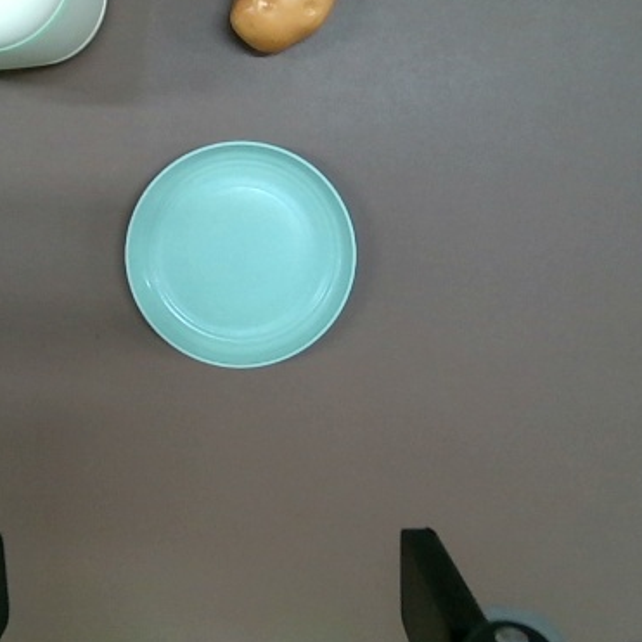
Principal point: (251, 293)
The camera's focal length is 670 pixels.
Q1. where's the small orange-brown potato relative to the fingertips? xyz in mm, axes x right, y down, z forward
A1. (34, -272, 344)

